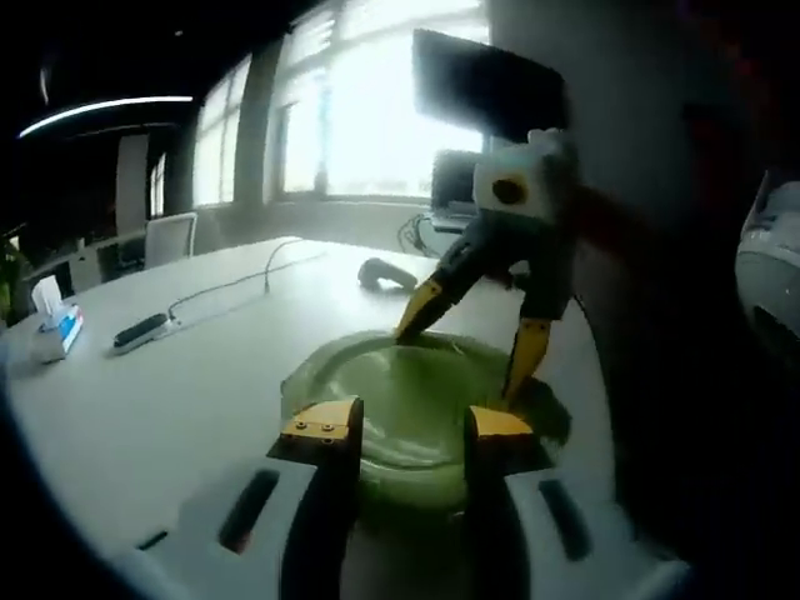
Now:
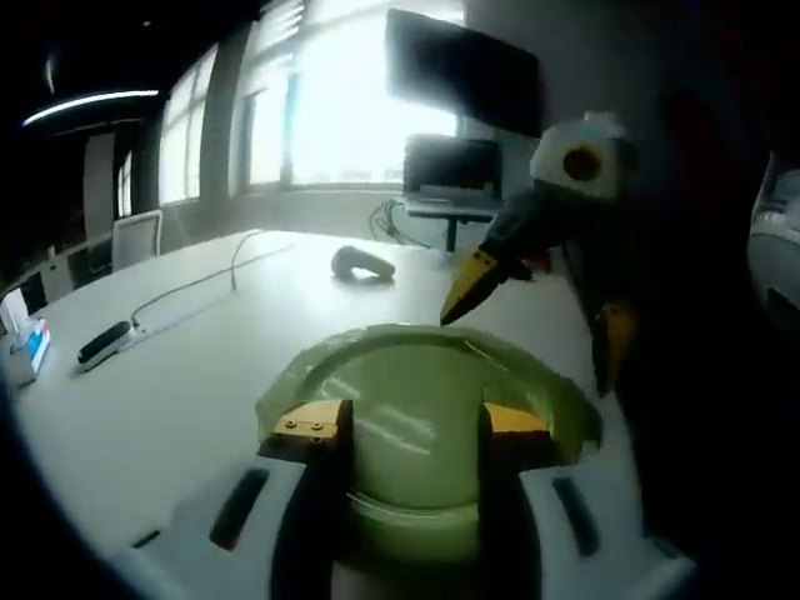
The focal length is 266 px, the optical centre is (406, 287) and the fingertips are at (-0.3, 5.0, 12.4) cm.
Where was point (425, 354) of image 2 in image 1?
[422, 356]
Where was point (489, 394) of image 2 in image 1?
[475, 397]
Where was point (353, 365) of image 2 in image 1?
[358, 363]
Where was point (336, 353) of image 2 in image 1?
[345, 351]
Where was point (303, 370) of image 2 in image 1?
[315, 367]
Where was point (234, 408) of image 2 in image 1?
[258, 397]
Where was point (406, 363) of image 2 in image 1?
[406, 364]
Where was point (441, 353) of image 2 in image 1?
[436, 356]
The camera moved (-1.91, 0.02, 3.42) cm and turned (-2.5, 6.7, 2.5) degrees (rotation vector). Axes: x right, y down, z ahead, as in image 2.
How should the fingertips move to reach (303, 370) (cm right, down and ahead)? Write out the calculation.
In image 1: (315, 367)
Lens distortion: too large to triangulate
Depth by eye ≈ 13.3 cm
Right of the camera ≈ -5.7 cm
Down from the camera ≈ 4.6 cm
Offset = (right, down, depth) - fingertips = (-5.7, 4.6, 13.3) - (-0.3, 5.0, 12.4) = (-5.4, -0.4, 0.9) cm
Between the fingers? no
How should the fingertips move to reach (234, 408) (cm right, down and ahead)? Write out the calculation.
In image 1: (258, 397)
Lens distortion: too large to triangulate
Depth by eye ≈ 17.9 cm
Right of the camera ≈ -15.2 cm
Down from the camera ≈ 10.6 cm
Offset = (right, down, depth) - fingertips = (-15.2, 10.6, 17.9) - (-0.3, 5.0, 12.4) = (-14.9, 5.6, 5.5) cm
Between the fingers? no
